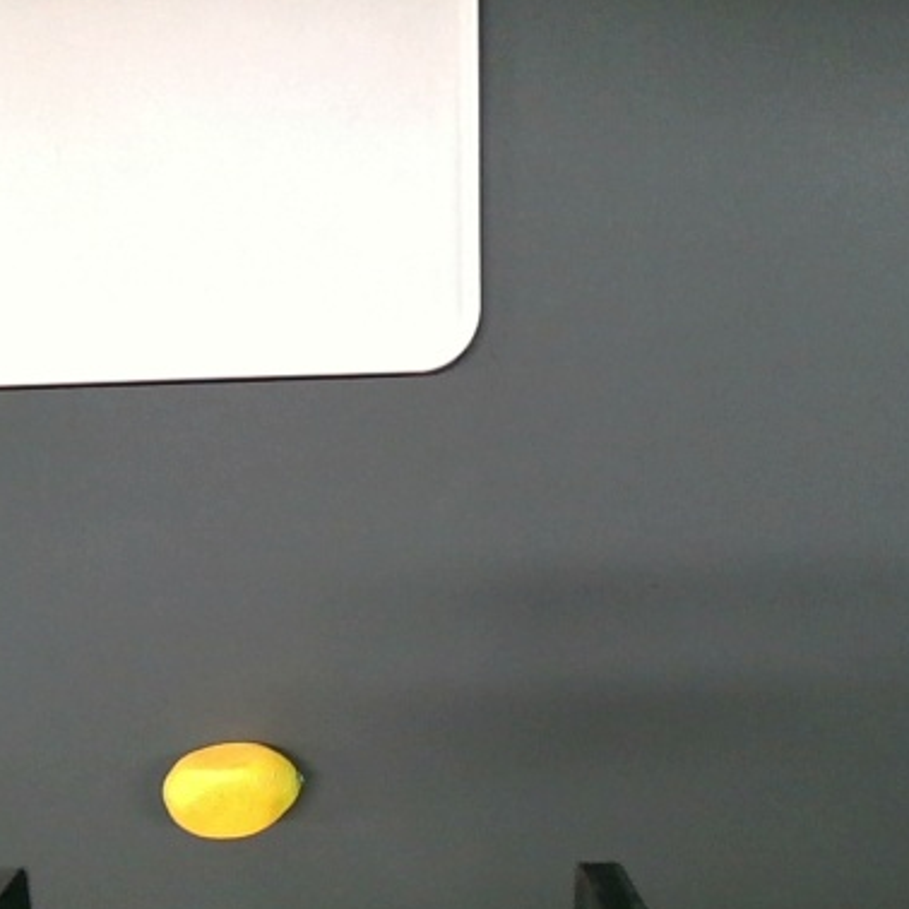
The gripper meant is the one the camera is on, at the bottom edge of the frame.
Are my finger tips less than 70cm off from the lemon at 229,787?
Yes.
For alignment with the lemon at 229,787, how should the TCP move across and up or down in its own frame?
Left by 6.7cm; down by 14.3cm.
